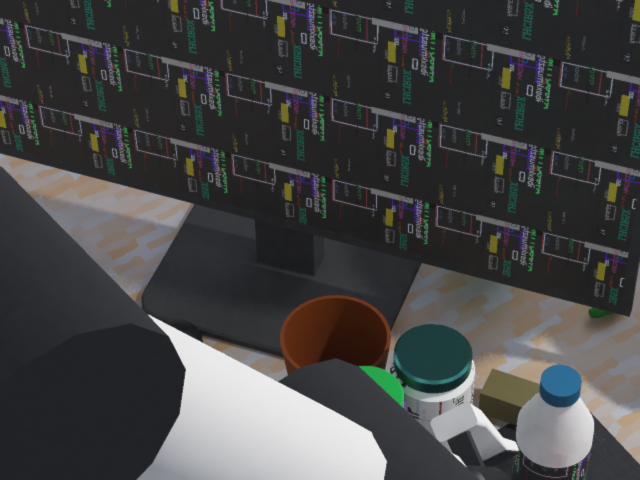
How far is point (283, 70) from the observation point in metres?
1.433

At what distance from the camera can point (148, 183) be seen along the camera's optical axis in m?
1.590

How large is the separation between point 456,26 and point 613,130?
5.57 inches

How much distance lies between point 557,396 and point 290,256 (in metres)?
0.368

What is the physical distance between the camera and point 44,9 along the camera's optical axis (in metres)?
1.482

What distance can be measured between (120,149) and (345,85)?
0.249 meters

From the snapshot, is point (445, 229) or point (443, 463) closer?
point (443, 463)

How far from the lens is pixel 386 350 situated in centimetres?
141.9

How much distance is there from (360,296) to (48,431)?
965 mm

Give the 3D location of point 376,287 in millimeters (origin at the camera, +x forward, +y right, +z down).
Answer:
(1604, 50, 42)

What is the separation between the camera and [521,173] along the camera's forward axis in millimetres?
1419

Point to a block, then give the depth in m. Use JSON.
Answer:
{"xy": [505, 395], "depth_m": 1.494}

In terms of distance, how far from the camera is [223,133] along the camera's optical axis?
4.954 feet

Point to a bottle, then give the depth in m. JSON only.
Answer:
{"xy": [554, 430], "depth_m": 1.332}

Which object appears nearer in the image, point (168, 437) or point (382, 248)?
point (168, 437)

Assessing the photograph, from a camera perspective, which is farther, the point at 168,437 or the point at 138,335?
the point at 168,437

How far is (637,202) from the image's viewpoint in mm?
1397

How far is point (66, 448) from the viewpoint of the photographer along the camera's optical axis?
654 mm

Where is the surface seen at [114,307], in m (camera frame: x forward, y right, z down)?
(0.641, -0.073, 0.024)
